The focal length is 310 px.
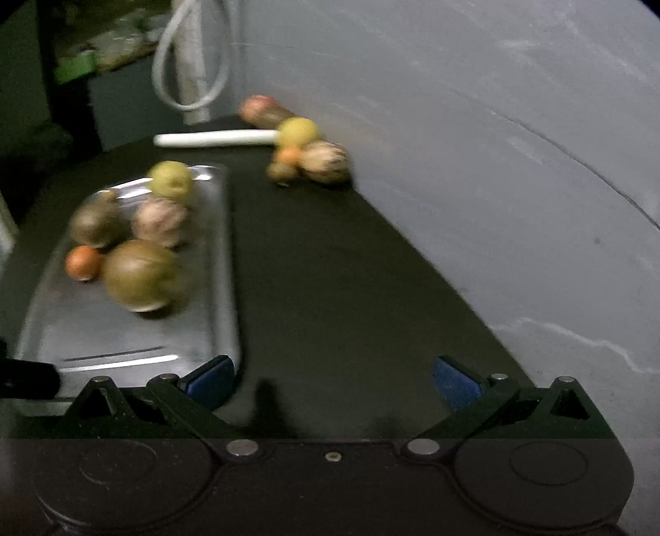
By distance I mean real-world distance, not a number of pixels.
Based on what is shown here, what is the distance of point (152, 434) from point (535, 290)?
0.22m

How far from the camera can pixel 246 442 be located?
0.06 meters

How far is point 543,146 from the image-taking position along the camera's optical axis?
0.449ft

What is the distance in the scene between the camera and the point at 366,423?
0.17 m

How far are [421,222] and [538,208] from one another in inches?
4.63

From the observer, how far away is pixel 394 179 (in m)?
0.28

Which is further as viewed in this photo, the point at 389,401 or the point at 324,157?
the point at 324,157

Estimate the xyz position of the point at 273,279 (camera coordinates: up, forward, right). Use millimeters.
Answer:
(4, 240, -49)

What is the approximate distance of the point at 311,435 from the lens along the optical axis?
16.1cm

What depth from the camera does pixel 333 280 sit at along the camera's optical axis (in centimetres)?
24.3

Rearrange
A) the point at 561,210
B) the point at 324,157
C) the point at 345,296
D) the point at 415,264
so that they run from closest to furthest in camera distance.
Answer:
1. the point at 561,210
2. the point at 345,296
3. the point at 415,264
4. the point at 324,157

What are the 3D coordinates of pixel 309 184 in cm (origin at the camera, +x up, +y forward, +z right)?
(11.4, 33.8, -3.1)

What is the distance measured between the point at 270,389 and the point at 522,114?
0.23 metres

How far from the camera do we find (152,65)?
727 mm

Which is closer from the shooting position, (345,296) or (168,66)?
(345,296)

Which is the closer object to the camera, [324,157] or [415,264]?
[415,264]

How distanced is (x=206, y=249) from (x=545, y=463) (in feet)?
0.89

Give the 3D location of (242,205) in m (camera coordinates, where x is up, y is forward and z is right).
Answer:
(0.083, 0.305, -0.098)

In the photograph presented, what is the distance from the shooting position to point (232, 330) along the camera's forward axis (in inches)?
7.43

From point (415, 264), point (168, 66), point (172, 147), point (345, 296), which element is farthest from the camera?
point (168, 66)

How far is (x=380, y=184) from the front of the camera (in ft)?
0.98

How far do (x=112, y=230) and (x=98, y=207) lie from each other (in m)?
0.03

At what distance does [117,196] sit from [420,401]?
378 mm
